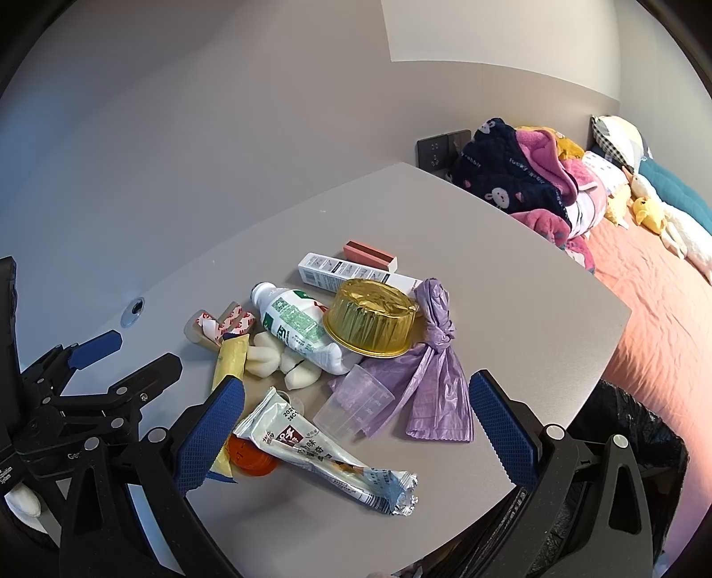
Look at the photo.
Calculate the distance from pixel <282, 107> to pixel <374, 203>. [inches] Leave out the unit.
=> 8.4
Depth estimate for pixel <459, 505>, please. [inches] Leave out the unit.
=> 6.0
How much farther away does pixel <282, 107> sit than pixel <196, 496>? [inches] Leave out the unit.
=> 6.1
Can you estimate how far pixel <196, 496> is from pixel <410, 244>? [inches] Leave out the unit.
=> 14.7
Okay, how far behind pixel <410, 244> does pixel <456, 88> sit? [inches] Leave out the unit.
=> 3.8
